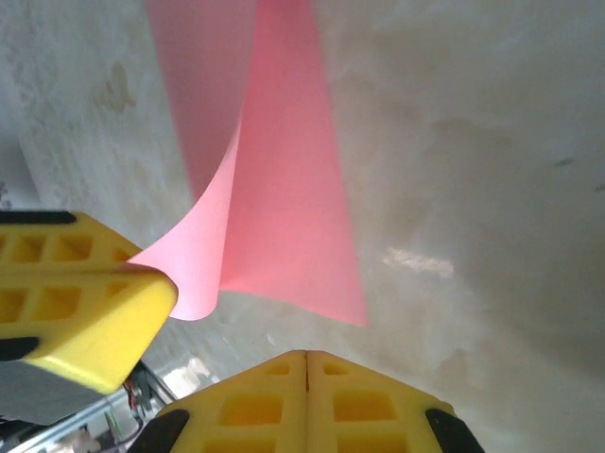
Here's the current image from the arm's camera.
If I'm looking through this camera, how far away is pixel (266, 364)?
82 millimeters
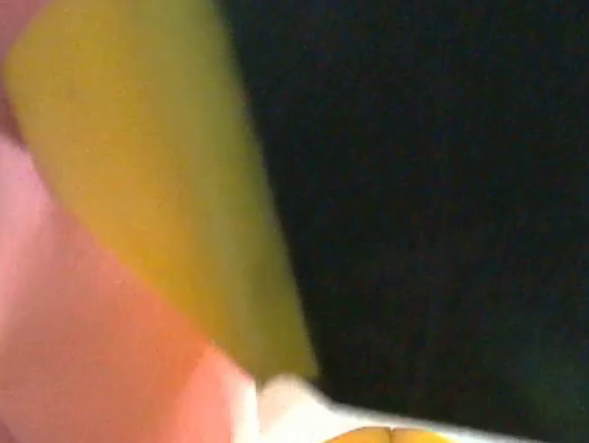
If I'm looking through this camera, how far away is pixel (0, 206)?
75 millimeters
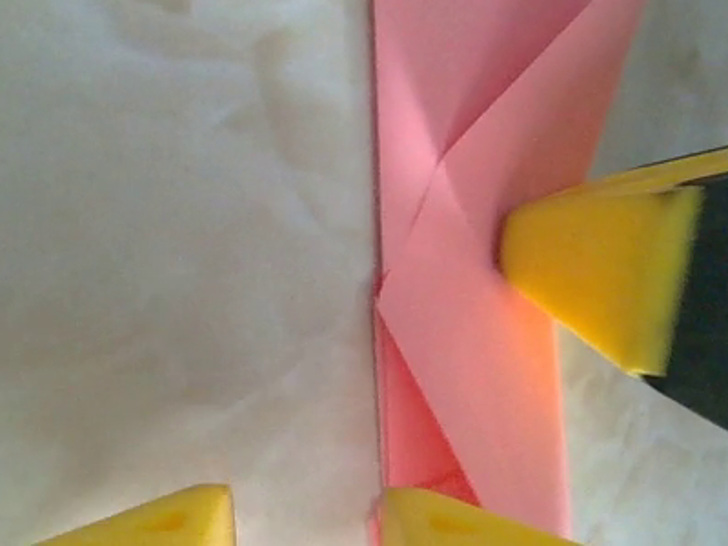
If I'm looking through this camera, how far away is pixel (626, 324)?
127 millimeters
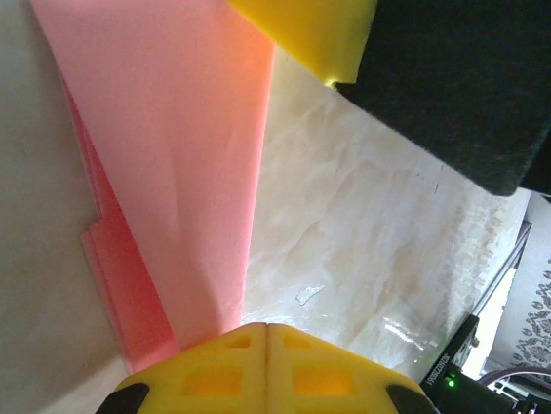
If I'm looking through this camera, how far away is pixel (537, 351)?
630 millimeters
